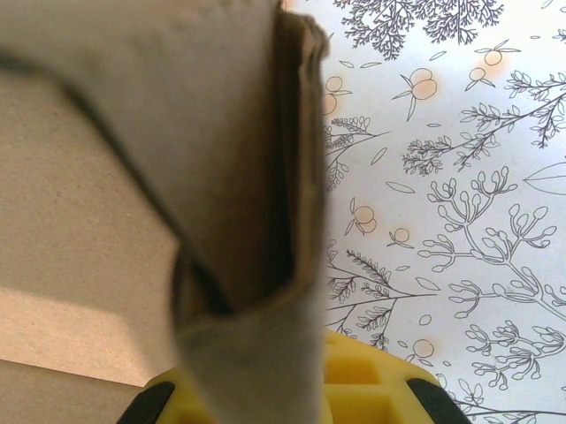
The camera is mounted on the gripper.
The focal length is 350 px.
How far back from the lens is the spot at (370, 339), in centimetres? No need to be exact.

Roughly 17 centimetres from the viewpoint.

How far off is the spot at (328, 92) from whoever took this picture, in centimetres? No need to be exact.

18 centimetres or so.

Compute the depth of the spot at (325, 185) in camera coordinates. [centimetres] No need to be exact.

Depth: 17 centimetres.

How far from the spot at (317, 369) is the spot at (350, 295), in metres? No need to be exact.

About 0.11 metres apart.

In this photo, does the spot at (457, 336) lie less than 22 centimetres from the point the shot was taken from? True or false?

True.

